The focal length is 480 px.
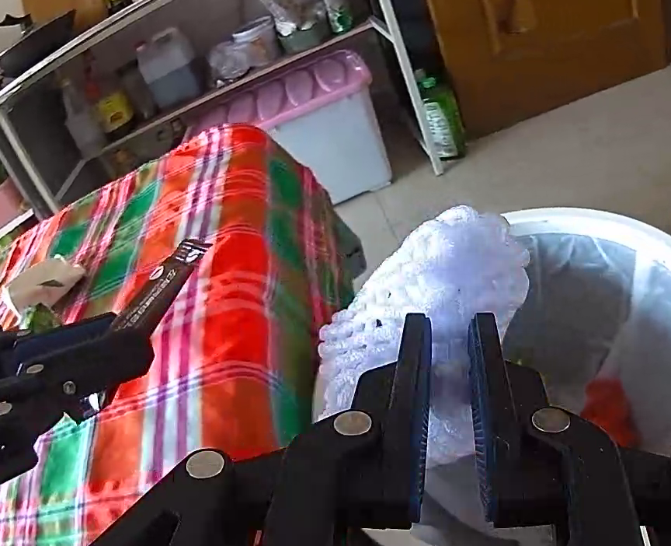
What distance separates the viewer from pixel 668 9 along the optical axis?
1061 millimetres

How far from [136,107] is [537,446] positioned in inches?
57.90

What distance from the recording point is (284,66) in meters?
1.291

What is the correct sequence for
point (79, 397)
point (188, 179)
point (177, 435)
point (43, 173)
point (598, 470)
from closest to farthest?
point (598, 470)
point (79, 397)
point (177, 435)
point (188, 179)
point (43, 173)

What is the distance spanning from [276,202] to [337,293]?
0.099 m

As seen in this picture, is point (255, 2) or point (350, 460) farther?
point (255, 2)

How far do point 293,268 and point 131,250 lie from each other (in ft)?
0.511

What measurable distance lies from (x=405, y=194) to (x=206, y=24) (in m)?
0.803

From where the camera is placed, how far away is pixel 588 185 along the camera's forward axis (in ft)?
3.189

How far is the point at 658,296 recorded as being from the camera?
24.8 centimetres

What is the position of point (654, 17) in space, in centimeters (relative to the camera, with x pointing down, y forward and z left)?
(-77.4, 106.6, -94.6)

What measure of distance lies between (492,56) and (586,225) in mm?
1034

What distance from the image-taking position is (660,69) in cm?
118.2

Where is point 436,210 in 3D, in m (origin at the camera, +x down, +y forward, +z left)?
(-0.149, 1.123, -0.242)

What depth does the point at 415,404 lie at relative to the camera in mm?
87

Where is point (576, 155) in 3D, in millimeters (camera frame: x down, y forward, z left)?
(-287, 1059, -596)

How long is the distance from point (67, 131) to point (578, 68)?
1.557 m

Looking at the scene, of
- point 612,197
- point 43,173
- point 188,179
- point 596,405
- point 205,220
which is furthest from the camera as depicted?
point 43,173

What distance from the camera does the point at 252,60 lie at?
4.005 ft

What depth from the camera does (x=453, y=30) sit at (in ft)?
3.544

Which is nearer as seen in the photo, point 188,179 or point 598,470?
point 598,470

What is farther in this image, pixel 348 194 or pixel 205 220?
pixel 348 194

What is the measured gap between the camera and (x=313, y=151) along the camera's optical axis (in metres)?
1.157
